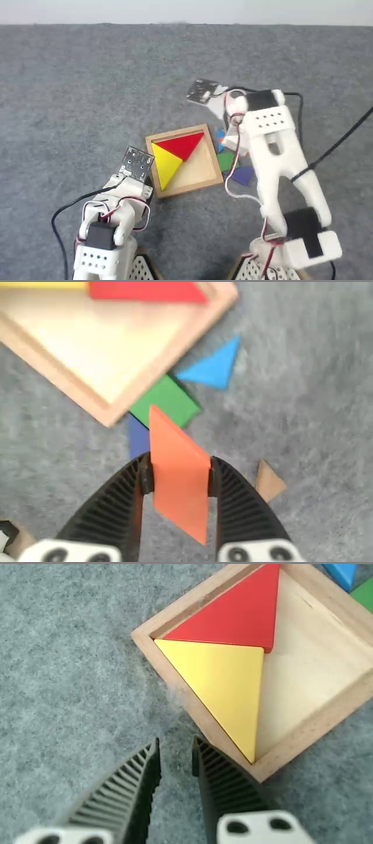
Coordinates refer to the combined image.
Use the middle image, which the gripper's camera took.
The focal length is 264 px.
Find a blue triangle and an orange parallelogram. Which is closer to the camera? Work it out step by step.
Blue triangle: pixel (216, 369), depth ≈ 18.1 cm
Orange parallelogram: pixel (178, 481), depth ≈ 12.6 cm
Compare the depths: 12.6 < 18.1
Closer: orange parallelogram
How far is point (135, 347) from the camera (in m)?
0.177
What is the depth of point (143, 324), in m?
0.173
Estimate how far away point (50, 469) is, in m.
0.205
